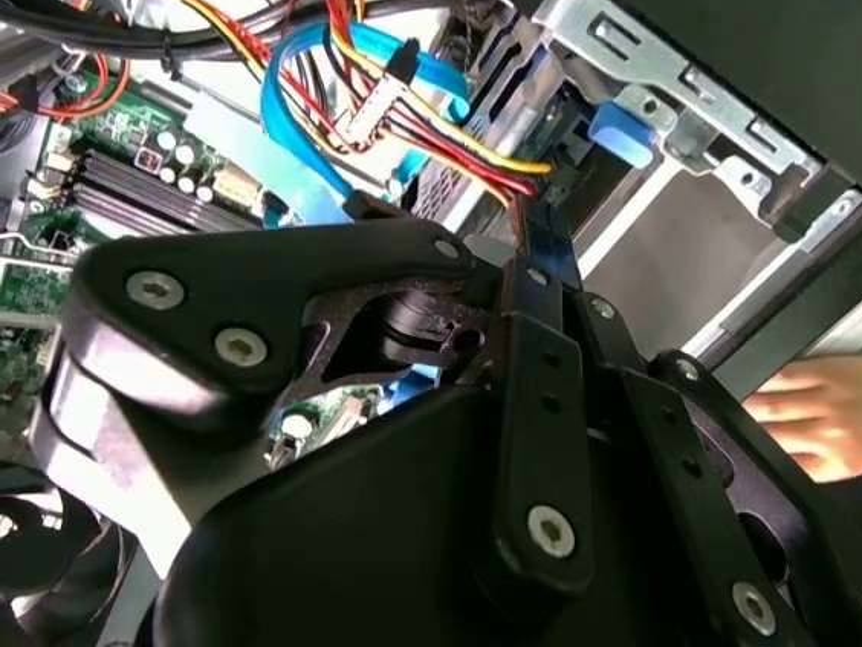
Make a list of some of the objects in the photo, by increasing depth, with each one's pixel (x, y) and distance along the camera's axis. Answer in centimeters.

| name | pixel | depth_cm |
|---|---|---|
| blue plastic latch | [612, 127] | 14.4 |
| green motherboard | [136, 127] | 28.0 |

